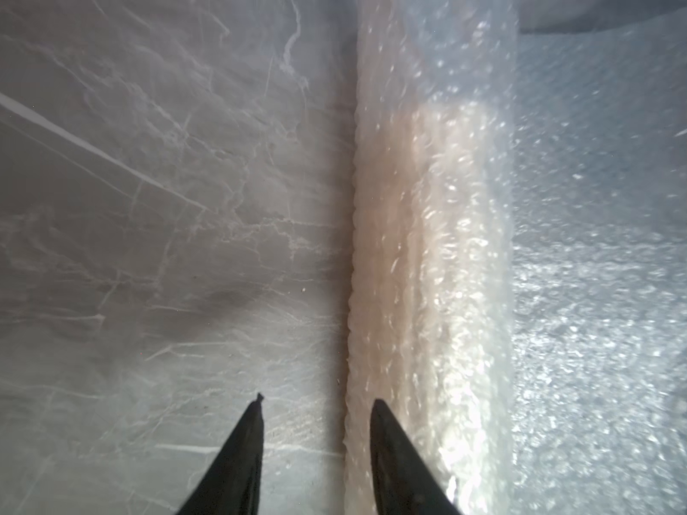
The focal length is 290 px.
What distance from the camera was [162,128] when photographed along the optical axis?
133 millimetres

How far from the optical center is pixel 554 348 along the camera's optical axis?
19.4 cm

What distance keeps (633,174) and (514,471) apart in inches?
7.74

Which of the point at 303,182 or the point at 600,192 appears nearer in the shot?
the point at 303,182

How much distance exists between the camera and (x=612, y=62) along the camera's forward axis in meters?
0.200

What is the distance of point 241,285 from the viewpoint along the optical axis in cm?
14.4

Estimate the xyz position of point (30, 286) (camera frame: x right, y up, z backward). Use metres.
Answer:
(-0.143, -0.012, -0.120)

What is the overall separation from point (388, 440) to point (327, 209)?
10.5 centimetres

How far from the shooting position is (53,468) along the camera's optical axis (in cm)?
12.4

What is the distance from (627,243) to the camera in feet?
0.681

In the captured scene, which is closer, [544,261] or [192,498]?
[192,498]

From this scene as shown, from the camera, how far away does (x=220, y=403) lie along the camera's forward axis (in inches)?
5.63

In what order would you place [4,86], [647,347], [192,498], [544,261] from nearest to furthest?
[192,498] < [4,86] < [544,261] < [647,347]

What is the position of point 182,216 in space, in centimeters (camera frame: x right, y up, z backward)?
(-8.0, 1.9, -13.6)

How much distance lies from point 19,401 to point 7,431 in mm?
13

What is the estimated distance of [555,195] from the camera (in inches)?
7.54

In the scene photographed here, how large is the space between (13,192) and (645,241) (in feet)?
1.195

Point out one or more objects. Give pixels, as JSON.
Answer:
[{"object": "vase", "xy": [442, 224]}]
